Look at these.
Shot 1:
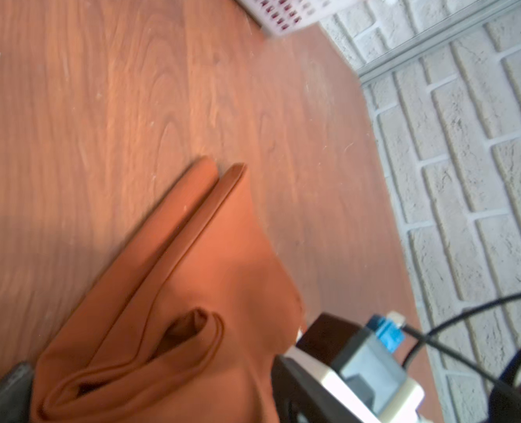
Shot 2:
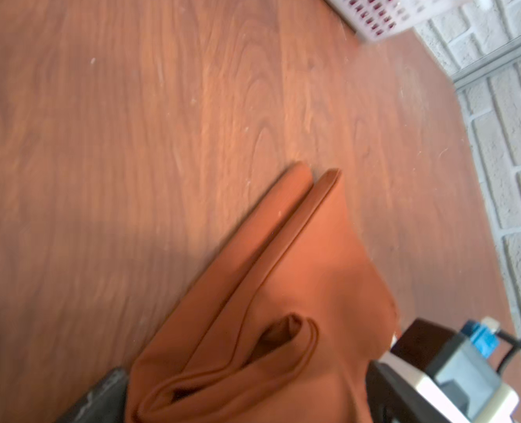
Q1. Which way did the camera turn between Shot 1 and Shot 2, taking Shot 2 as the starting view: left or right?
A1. right

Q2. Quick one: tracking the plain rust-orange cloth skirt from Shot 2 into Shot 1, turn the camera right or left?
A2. left

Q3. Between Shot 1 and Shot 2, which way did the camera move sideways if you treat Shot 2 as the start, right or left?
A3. right

